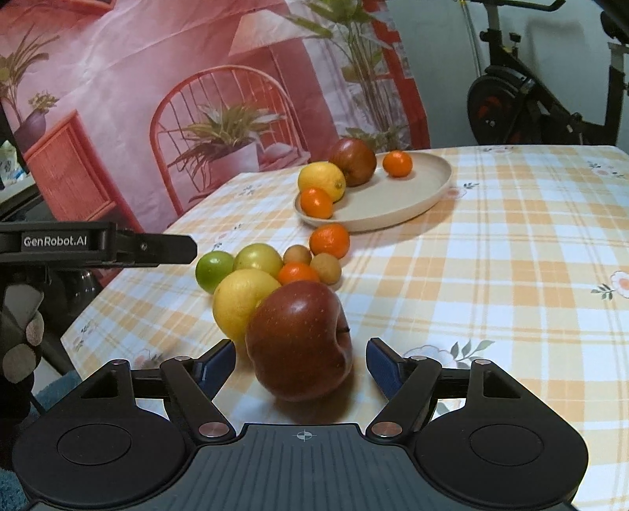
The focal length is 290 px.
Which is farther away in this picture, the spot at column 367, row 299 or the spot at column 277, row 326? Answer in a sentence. It would be the spot at column 367, row 299.
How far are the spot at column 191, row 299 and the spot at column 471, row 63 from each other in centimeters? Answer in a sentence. They're about 170.6 cm apart.
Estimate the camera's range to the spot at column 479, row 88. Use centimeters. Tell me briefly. Around 94.6 cm.
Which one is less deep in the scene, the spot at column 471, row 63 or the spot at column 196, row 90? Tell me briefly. Closer: the spot at column 196, row 90
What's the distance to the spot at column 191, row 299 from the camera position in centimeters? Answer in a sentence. It's 31.3 cm away.
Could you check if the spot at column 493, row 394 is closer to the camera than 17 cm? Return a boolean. True
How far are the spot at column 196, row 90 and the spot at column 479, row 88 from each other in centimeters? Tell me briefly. roughly 119.4 cm
